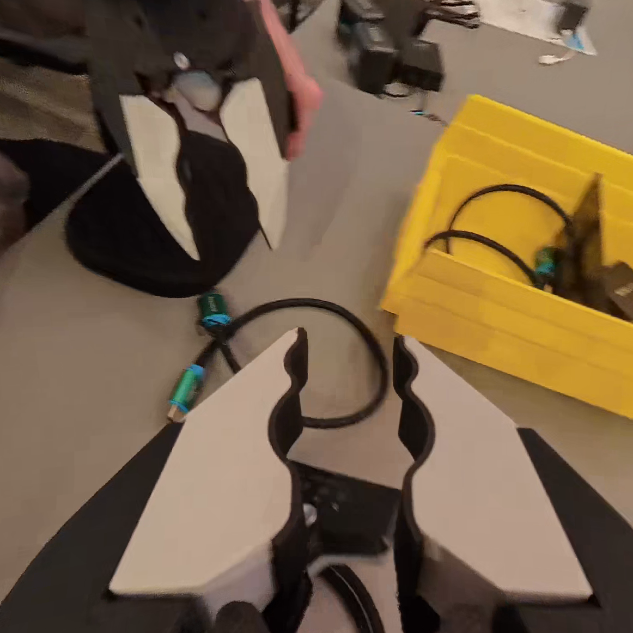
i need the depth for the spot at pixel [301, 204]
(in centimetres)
Around 44.3 cm.
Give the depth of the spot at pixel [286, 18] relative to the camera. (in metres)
Close to 2.131 m.
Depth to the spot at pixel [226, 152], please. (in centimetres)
I'd say 44.1 cm.
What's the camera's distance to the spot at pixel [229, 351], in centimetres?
About 31.6 cm from the camera.
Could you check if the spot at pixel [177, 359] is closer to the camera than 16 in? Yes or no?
Yes.
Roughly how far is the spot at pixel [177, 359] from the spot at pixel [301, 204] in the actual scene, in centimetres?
It comes to 20.2 cm.
